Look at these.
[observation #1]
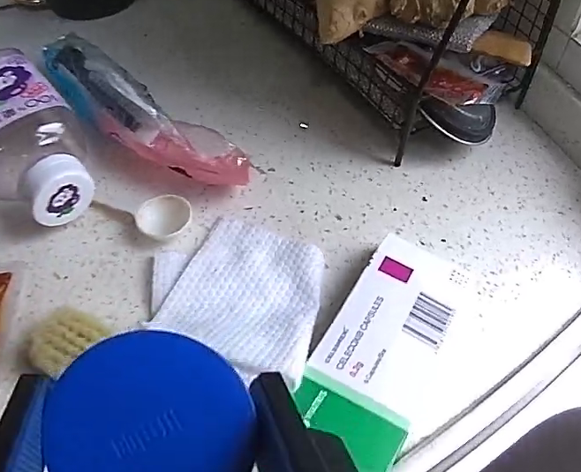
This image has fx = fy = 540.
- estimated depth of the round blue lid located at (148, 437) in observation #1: 9.8 cm
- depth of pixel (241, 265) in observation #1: 28.7 cm
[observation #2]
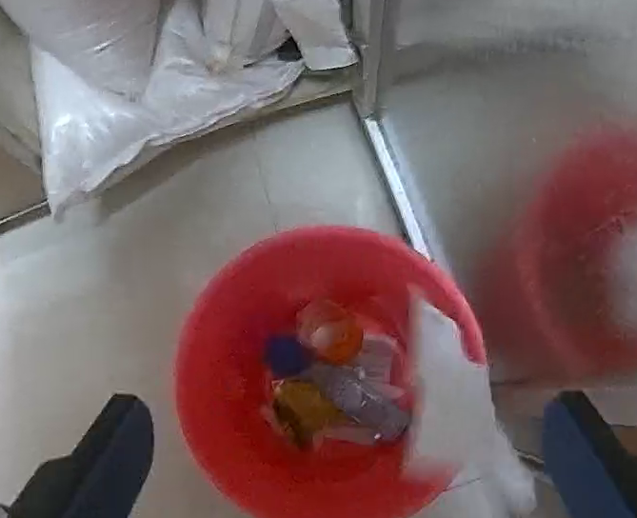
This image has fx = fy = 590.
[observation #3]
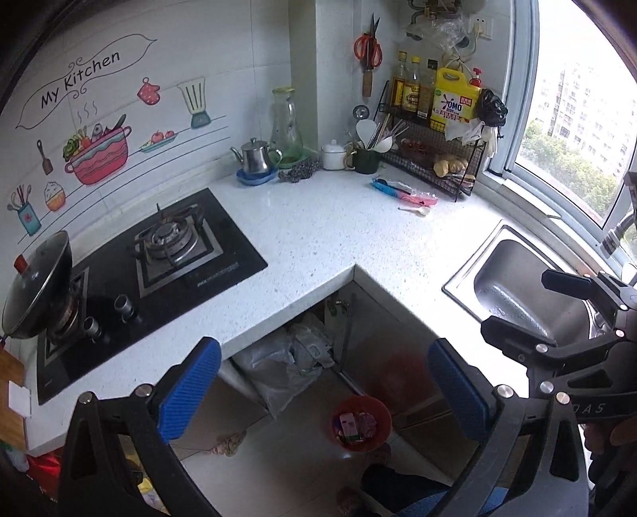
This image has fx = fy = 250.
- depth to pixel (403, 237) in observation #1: 31.7 cm
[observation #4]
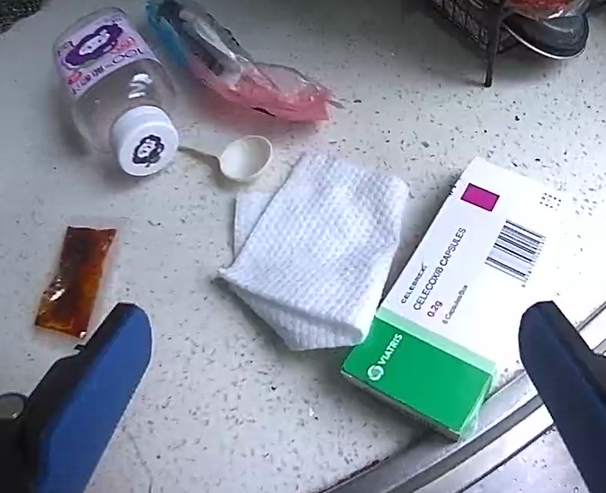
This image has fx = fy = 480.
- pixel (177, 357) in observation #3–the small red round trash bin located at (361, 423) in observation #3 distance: 84.1 cm
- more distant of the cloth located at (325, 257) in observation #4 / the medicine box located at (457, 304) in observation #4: The cloth
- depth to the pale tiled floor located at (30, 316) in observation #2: 67.1 cm
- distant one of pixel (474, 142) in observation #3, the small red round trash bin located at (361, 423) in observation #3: The small red round trash bin located at (361, 423) in observation #3
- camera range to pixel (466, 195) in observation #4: 21.6 cm
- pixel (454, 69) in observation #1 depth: 32.6 cm
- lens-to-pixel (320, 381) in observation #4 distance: 21.5 cm
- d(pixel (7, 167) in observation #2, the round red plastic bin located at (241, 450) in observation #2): 37.1 cm
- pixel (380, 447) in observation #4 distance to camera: 19.8 cm
